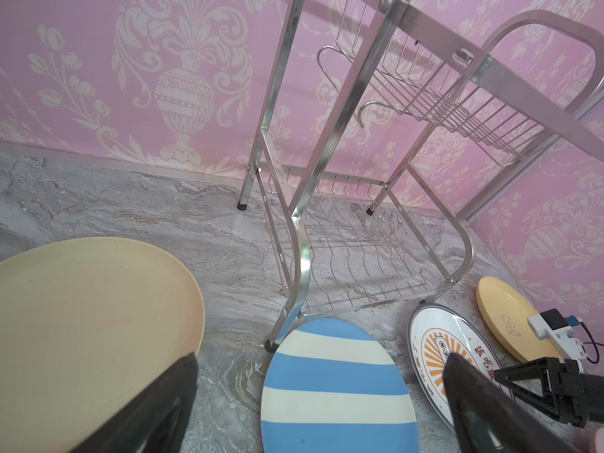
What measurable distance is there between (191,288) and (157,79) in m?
0.284

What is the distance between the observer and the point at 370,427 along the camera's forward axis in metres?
0.304

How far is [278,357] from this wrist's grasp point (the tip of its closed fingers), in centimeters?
23.8

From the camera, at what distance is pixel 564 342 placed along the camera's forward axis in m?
0.387

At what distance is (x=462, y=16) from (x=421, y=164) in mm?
299

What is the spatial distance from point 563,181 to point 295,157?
0.737 metres

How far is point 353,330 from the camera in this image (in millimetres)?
374

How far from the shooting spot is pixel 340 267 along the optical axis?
459 mm

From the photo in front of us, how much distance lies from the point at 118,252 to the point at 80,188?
0.424ft

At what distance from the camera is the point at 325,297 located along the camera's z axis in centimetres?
40.4

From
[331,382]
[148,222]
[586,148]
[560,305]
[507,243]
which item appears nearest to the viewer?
[586,148]

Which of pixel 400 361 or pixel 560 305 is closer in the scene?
pixel 400 361

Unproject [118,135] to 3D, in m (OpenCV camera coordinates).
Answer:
(-0.288, -0.135, 0.421)

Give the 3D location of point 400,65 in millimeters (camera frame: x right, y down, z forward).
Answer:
(176, -269, 436)

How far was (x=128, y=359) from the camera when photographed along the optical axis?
26.3 cm

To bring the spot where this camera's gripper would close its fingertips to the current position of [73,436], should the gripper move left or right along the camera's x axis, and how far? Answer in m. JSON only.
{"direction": "left", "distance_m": 0.187}

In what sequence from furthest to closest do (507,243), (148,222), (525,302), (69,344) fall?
(507,243), (525,302), (148,222), (69,344)

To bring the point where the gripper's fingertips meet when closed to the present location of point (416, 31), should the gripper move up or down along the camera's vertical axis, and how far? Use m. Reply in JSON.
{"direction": "up", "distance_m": 0.157}

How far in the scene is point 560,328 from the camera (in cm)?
38.3

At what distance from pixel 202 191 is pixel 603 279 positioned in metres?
0.927

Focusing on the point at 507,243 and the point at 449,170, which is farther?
the point at 507,243

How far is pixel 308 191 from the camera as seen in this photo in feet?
0.801

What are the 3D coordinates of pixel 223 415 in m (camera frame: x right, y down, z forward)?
(-0.078, 0.178, 0.266)

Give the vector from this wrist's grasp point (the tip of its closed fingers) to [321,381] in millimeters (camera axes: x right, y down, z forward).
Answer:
(19, 130, 222)

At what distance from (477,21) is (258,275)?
542mm

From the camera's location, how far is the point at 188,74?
0.381 metres

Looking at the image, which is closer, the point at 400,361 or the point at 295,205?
the point at 295,205
